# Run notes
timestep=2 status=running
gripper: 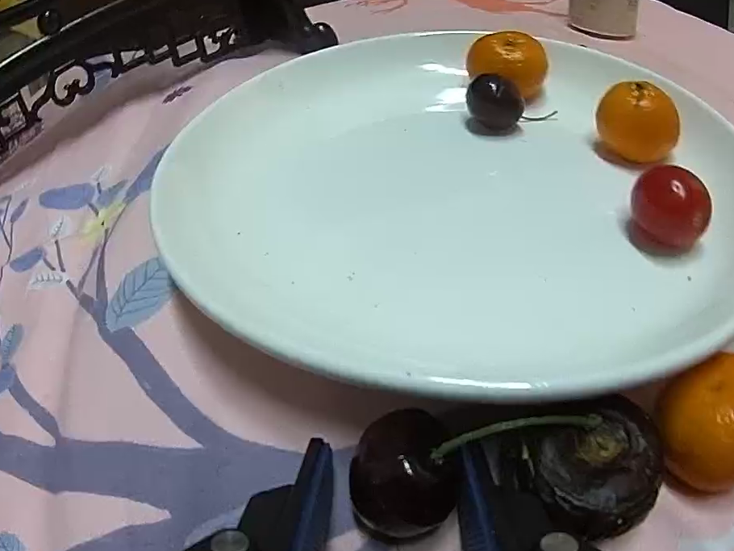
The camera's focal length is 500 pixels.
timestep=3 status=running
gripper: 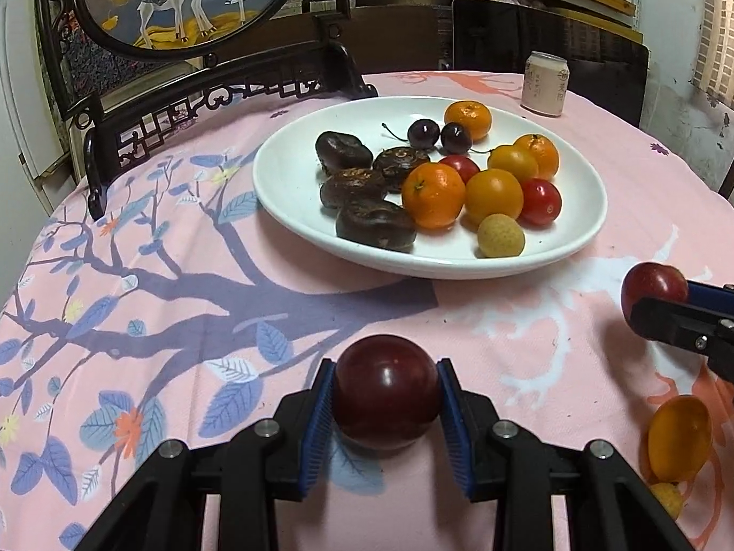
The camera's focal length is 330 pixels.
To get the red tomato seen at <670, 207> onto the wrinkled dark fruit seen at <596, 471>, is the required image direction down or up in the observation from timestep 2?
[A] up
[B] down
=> [B] down
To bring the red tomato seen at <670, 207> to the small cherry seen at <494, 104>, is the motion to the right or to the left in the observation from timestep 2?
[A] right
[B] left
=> [B] left
